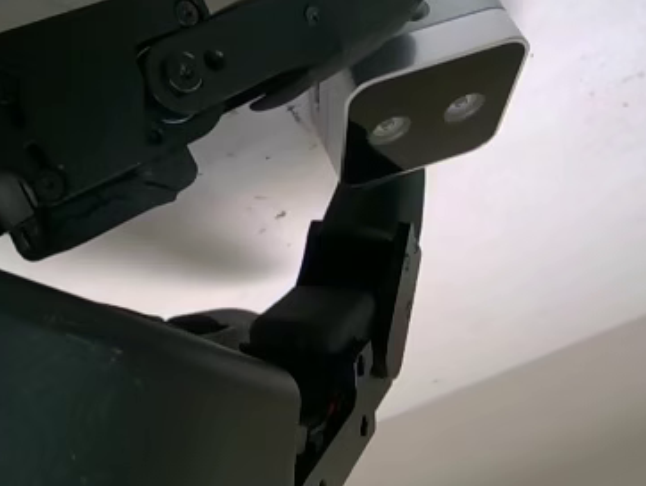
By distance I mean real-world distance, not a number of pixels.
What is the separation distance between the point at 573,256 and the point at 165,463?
14.37 inches

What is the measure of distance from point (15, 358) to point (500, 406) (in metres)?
0.70

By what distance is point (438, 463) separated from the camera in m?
0.71

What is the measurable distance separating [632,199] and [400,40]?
25.2 cm

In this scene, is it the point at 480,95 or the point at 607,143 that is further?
the point at 607,143

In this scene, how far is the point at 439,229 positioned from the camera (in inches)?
11.64

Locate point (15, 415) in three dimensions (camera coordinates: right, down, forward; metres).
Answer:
(-0.026, 0.015, 0.059)

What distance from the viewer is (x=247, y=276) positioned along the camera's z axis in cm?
26.8

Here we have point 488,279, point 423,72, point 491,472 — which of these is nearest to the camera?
point 423,72

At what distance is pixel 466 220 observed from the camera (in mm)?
298

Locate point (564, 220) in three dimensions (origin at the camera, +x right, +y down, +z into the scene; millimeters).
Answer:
(113, -11, 342)

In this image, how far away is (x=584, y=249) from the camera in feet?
1.31

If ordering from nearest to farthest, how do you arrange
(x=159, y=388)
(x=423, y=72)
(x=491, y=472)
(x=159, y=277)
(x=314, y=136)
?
(x=159, y=388), (x=423, y=72), (x=314, y=136), (x=159, y=277), (x=491, y=472)

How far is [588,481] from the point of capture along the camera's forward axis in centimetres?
72.6

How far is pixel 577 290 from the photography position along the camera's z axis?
48.1 centimetres

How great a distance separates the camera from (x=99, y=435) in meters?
0.07

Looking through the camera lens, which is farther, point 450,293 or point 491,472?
point 491,472

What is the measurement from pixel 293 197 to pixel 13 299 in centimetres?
16.7

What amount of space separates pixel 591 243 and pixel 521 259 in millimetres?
45

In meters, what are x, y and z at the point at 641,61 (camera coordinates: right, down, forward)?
(0.099, -0.057, 0.226)

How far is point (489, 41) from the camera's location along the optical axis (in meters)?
0.14

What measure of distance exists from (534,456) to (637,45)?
582 millimetres

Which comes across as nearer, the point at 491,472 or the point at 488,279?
the point at 488,279
